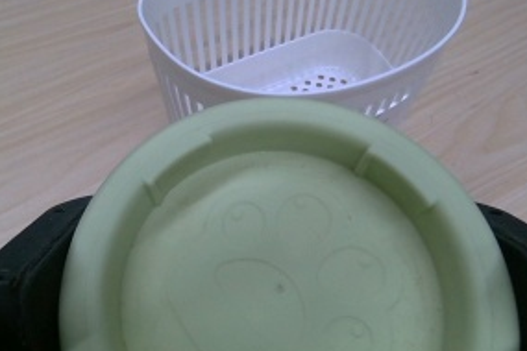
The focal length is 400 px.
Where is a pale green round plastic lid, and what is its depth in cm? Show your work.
Pixel: (287, 289)
Endpoints: (69, 259), (502, 259)
Size in the image = 502 - 69 = 433 px
Actual size ≈ 7.4 cm
Depth = focal length * actual size / size in the image = 400 * 7.4 / 433 = 6.8 cm
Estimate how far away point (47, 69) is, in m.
0.313
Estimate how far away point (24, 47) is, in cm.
32.6
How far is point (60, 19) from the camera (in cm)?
34.4
